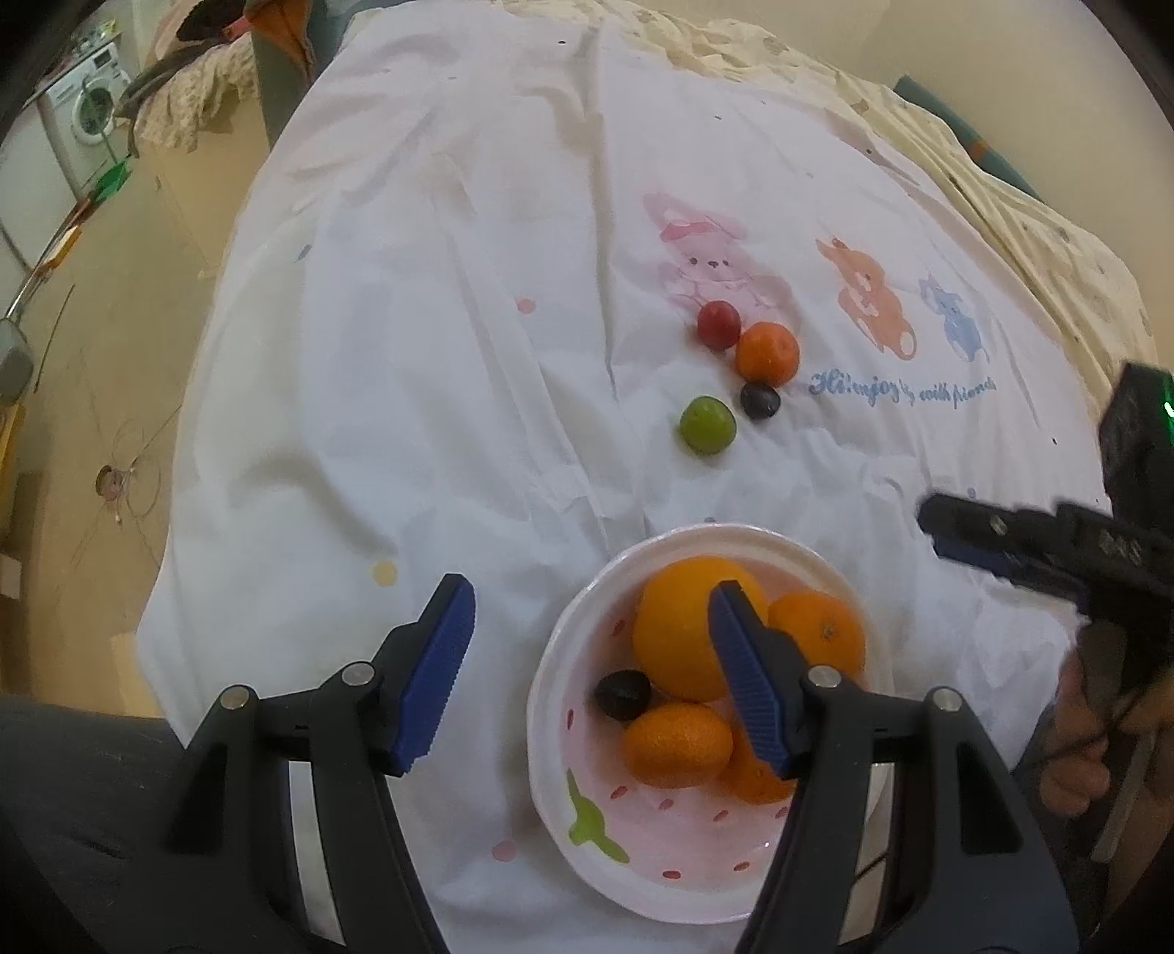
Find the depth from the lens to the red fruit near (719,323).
Close to 27.3 cm.
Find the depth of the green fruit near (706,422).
Close to 23.6 cm.
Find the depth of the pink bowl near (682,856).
Close to 14.7 cm.
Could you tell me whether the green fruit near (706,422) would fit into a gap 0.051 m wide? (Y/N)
Y.
